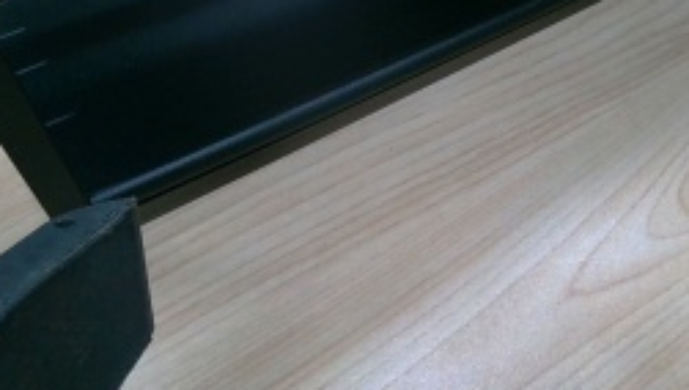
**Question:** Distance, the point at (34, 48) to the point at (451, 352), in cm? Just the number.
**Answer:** 27.3

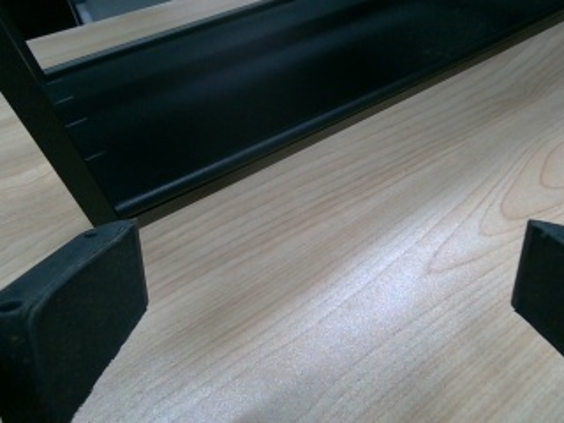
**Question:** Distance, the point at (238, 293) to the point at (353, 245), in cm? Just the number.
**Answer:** 6.2

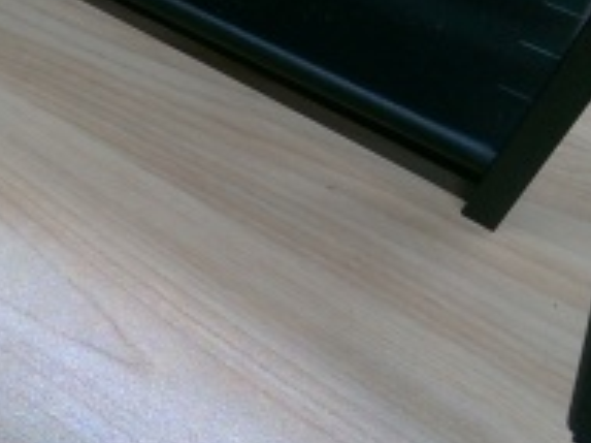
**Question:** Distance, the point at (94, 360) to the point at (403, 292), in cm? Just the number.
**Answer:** 10.3

